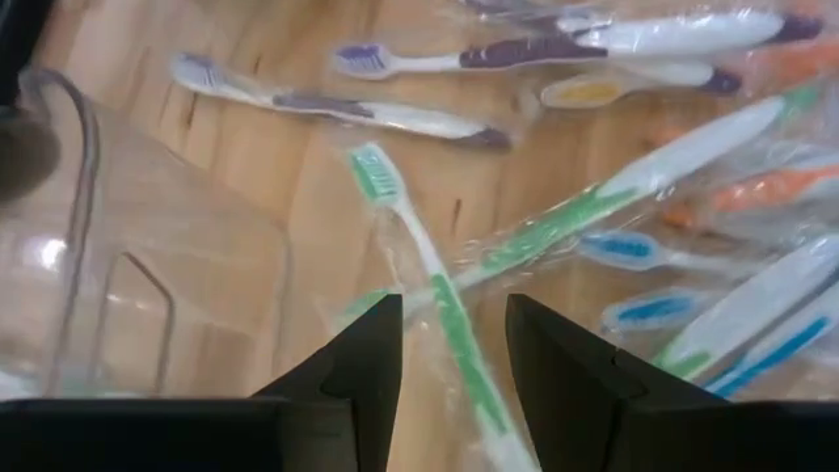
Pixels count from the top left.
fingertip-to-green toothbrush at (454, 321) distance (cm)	6.6
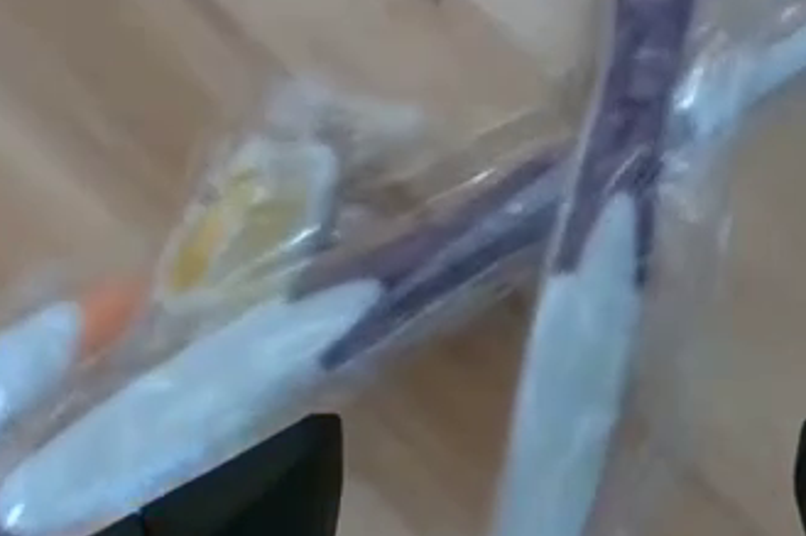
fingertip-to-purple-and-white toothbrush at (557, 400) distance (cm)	0.7
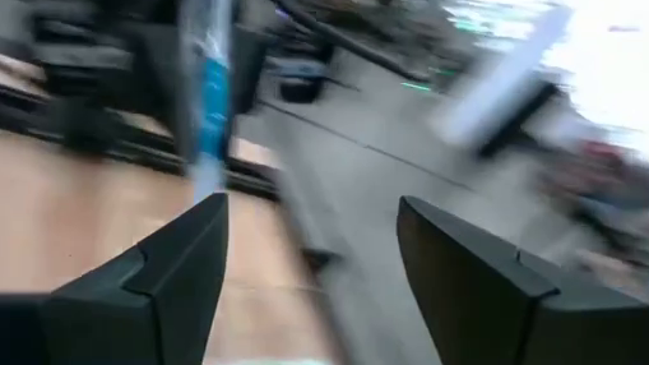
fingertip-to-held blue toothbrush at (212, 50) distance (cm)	12.6
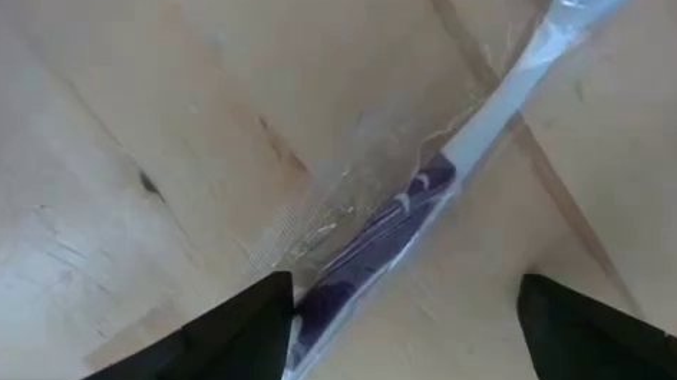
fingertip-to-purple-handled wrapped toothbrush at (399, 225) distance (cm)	2.2
